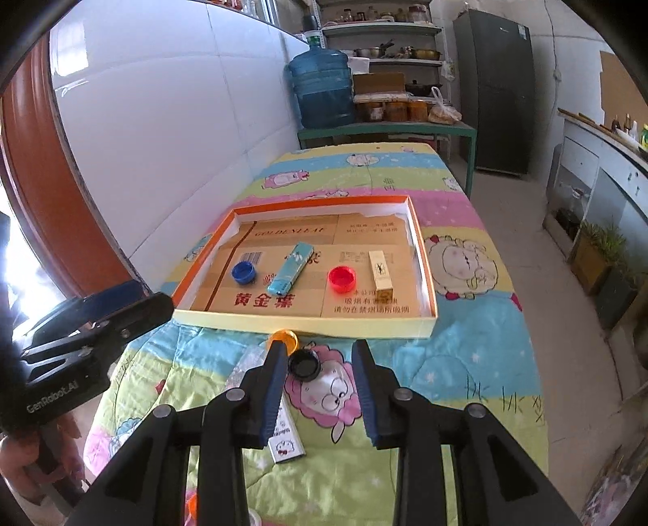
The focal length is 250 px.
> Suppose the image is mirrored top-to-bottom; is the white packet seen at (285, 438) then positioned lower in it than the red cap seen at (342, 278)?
no
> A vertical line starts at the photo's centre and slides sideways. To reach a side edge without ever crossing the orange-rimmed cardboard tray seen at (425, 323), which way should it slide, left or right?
left
